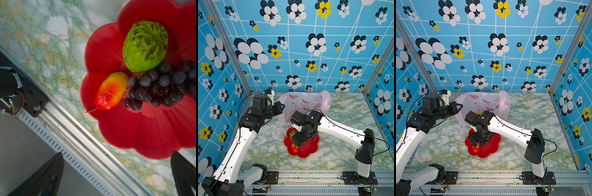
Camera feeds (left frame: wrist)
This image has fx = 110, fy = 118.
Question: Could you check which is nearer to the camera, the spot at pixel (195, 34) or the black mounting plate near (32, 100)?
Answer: spot at pixel (195, 34)

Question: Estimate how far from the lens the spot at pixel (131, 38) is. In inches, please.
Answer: 5.6

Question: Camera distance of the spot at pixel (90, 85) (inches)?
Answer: 8.3

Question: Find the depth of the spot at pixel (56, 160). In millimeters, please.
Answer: 96

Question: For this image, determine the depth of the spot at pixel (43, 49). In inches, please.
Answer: 10.5

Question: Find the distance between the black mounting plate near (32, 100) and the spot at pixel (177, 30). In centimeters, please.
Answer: 33.9

